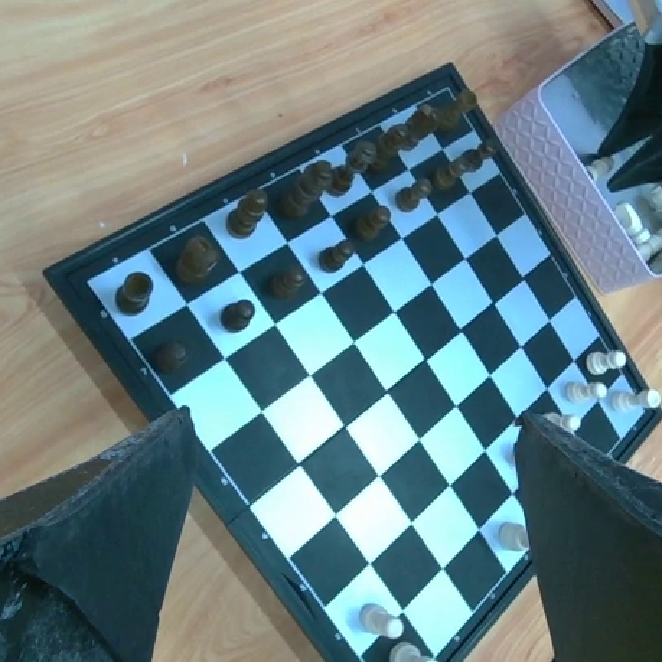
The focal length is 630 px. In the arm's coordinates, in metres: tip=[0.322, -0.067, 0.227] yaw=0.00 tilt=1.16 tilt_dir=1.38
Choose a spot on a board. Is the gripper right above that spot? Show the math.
Board: pixel (356, 403)
Spot straight below the gripper: (195, 462)
Offset right in the image: about 0.088 m
Offset up in the image: about 0.037 m
Image right, in the arm's axes = (cos(yaw), sin(yaw)) = (cos(0.00), sin(0.00)) = (1.000, 0.000)
Image up, in the arm's axes = (-sin(yaw), cos(yaw)) = (0.000, 1.000)
Move = offset right * image right + offset up * image up = 0.088 * (1.000, 0.000) + 0.037 * (0.000, 1.000) = (0.088, 0.037) m
New position = tip + move = (0.322, -0.067) + (0.088, 0.037) = (0.410, -0.030) m
Distance to move = sqrt(0.088^2 + 0.037^2) = 0.095 m
Lined up (within 0.02 m)? 0.095 >= 0.02, so no
